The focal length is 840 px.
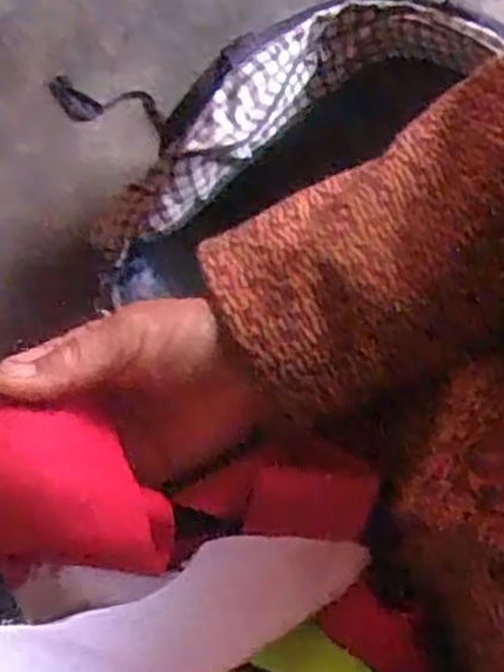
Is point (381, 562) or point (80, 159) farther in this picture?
point (80, 159)

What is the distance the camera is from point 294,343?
34.2 cm

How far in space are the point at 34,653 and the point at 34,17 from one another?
2.998 feet

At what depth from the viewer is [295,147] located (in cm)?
84.3

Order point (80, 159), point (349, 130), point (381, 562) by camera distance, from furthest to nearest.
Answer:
1. point (80, 159)
2. point (349, 130)
3. point (381, 562)

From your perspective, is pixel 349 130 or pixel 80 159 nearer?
pixel 349 130

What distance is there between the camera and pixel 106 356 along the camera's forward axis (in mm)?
342

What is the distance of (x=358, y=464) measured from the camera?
1.212 feet

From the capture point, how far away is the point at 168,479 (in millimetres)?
382

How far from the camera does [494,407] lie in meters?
0.314

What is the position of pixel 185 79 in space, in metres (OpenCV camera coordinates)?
(-0.076, -0.300, 0.977)

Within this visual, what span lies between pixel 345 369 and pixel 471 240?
0.072m

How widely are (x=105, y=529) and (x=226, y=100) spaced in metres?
0.475

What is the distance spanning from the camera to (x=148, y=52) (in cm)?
98.5

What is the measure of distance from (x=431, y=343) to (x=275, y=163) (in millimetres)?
545

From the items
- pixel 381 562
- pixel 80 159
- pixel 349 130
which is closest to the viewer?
pixel 381 562

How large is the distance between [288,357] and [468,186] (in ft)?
0.332

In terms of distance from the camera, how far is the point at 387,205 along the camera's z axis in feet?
1.160

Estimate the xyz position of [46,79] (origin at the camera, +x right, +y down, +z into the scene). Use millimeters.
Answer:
(-240, -304, 1003)

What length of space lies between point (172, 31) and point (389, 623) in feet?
2.724

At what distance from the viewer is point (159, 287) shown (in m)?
0.833

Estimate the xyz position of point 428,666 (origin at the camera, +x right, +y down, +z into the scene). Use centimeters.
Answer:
(6.7, 12.4, 32.1)
